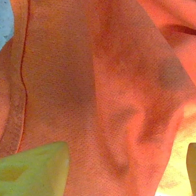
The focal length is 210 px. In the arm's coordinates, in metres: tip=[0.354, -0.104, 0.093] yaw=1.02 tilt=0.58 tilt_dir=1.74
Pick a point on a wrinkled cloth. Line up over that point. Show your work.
Wrinkled cloth: pixel (130, 57)
Going straight down, the gripper lands at: (92, 119)
Offset right in the image ≈ 0.031 m
Offset up in the image ≈ 0.044 m
Image right, in the arm's axes = (cos(yaw), sin(yaw)) = (cos(1.02), sin(1.02)) = (0.523, 0.852)
Image up, in the arm's axes = (-sin(yaw), cos(yaw)) = (-0.852, 0.523)
Move = offset right × image right + offset up × image up = 0.031 × (0.523, 0.852) + 0.044 × (-0.852, 0.523) = (-0.021, 0.049) m
Target = tip + move = (0.354, -0.104) + (-0.021, 0.049) = (0.333, -0.055) m
Length of the move = √((-0.021)² + 0.049²) = 0.053 m
Lined up before moving (within 0.02 m)? 0.053 ≥ 0.02, so no
